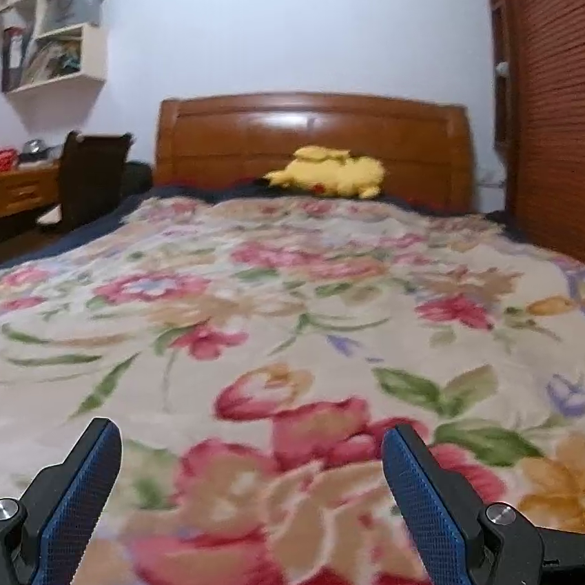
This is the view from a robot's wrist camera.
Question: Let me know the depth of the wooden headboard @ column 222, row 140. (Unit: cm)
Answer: 181.7 cm

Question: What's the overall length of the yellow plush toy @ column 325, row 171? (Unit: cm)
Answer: 38.2 cm

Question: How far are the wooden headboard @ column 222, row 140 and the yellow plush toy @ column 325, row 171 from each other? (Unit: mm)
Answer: 536 mm

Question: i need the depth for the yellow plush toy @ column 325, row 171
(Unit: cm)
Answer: 157.7 cm

